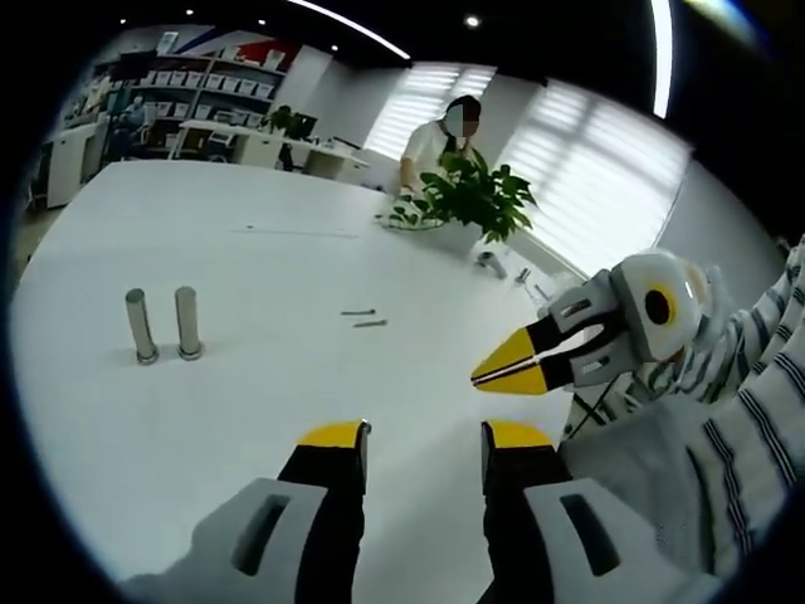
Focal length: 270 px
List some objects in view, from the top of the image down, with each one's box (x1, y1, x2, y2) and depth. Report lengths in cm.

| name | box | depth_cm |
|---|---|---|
| white window blind | [365, 63, 496, 160] | 294.3 |
| white window blind | [501, 82, 691, 276] | 177.6 |
| green potted plant | [260, 104, 297, 133] | 224.3 |
| black computer monitor | [287, 113, 317, 140] | 267.2 |
| white desk | [169, 120, 369, 184] | 194.6 |
| green potted plant | [387, 150, 536, 253] | 79.1 |

